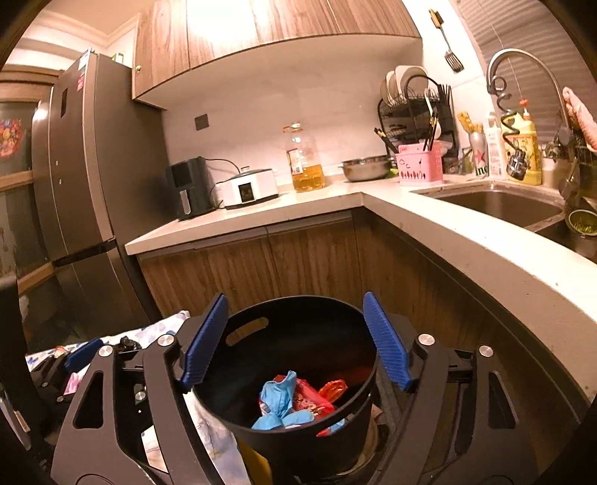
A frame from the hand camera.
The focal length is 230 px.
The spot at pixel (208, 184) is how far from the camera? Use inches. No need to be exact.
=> Approx. 45 inches.
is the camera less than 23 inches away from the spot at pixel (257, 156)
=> No.
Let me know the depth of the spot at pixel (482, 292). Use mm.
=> Approx. 211 millimetres.
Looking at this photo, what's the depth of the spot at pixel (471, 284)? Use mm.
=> Approx. 237 millimetres.
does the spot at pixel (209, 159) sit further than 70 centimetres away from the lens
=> Yes.
